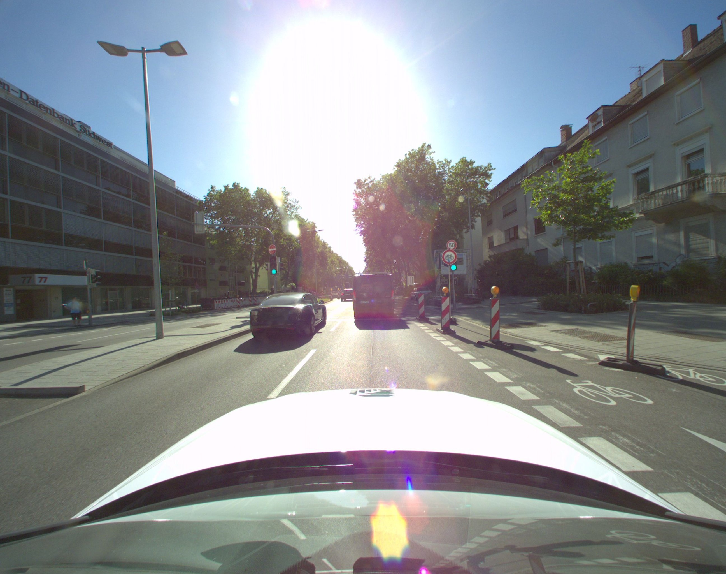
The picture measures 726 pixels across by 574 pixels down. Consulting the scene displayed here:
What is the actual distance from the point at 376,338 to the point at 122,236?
36.1 metres

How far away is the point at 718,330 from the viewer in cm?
714

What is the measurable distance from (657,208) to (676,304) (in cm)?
580

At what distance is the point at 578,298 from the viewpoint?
38.2 feet

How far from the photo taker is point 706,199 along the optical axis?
1252cm

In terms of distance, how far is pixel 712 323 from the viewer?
792 centimetres

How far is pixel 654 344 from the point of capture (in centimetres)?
614

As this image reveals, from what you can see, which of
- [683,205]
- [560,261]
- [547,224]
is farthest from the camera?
[560,261]

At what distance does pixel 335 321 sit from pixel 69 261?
94.2 feet

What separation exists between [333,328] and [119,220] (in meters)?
34.0

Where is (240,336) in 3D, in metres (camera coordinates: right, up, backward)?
(-4.29, -1.70, -9.13)

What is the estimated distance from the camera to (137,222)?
3262 centimetres

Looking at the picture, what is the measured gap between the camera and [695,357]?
16.9 feet

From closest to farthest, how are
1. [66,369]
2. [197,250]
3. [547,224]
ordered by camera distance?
[66,369]
[547,224]
[197,250]

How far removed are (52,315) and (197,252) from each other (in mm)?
21610

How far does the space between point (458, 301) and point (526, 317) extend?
10.4 meters

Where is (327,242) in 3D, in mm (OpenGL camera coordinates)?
(-11031, 11561, -73615)

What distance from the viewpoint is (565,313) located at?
1170cm

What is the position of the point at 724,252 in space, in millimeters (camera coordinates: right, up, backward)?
(16844, 1524, -12838)

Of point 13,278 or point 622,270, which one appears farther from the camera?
point 13,278

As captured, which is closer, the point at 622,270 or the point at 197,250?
the point at 622,270

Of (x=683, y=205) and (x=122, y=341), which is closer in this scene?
(x=122, y=341)

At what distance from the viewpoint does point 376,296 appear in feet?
41.8
